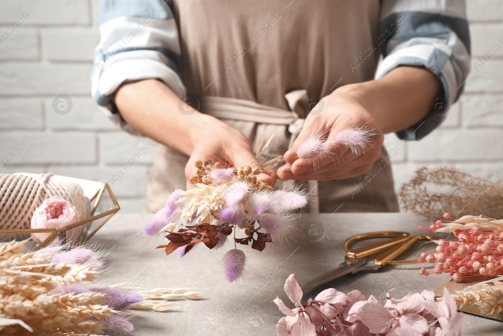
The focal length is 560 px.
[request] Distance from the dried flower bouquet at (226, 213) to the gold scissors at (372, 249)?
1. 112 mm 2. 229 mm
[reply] 2.
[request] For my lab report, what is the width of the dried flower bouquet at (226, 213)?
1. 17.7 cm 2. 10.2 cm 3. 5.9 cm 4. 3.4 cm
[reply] 1.
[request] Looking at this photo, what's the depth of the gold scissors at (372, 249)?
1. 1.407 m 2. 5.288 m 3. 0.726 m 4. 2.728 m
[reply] 3.
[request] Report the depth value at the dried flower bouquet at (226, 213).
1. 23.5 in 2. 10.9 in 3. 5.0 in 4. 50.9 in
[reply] 1.
